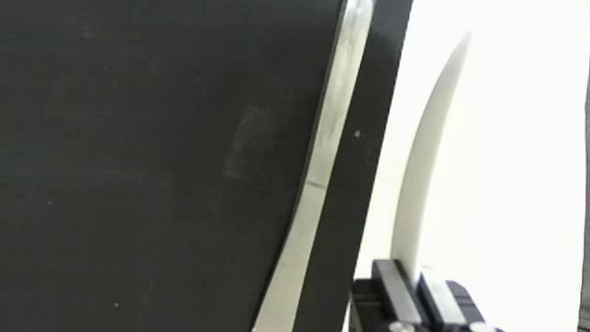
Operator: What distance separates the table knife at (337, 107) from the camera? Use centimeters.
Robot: About 23.1 centimeters
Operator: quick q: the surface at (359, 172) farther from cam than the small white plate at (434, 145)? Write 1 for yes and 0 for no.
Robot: 1
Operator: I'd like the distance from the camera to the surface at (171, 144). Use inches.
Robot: About 7.0 inches
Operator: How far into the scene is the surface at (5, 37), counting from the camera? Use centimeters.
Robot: About 14.1 centimeters
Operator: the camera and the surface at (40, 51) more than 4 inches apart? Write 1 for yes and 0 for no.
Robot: 1
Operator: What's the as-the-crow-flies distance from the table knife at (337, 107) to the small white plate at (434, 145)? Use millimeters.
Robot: About 64 millimeters
